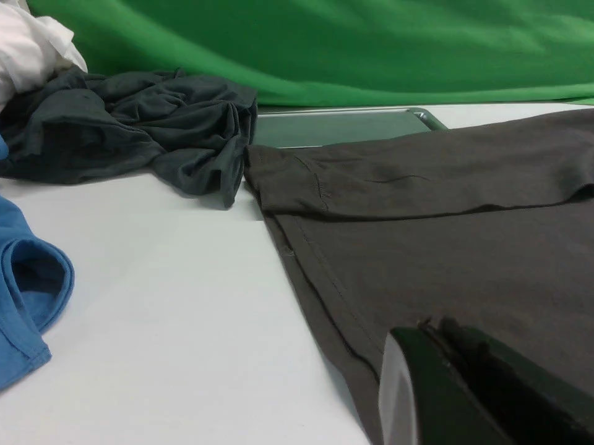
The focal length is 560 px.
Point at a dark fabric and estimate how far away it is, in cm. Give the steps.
Pixel: (98, 125)
Edges: (2, 111), (247, 144)
Span in the image = sqrt((247 - 2)^2 + (144 - 111)^2) = 247 px
Real span ≈ 23.1 cm
Distance from the camera = focal length * real span / span in the image = 560 * 23.1 / 247 = 52.4 cm
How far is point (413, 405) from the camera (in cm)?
9.1
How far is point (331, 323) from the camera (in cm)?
34.9
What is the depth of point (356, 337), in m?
0.34
